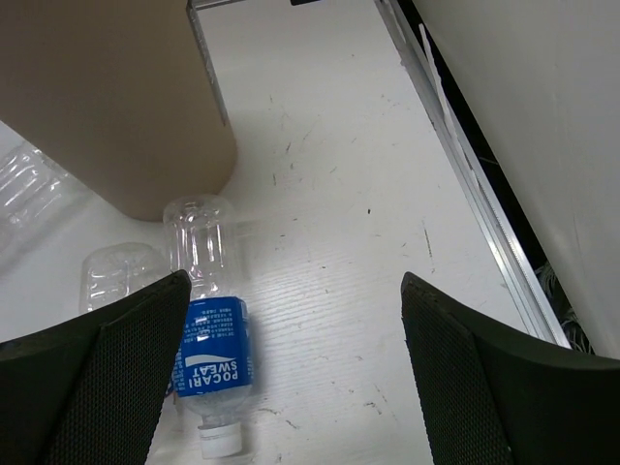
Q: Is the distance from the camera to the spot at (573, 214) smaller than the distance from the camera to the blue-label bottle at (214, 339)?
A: No.
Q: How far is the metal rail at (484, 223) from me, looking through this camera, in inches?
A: 14.9 inches.
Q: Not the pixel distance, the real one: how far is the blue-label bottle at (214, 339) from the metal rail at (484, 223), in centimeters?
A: 27.9 centimeters.
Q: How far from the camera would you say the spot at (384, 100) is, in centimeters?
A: 44.9 centimeters.
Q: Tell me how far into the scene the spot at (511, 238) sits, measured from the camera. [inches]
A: 15.4 inches.
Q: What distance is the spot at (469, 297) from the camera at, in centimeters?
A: 33.9 centimeters.
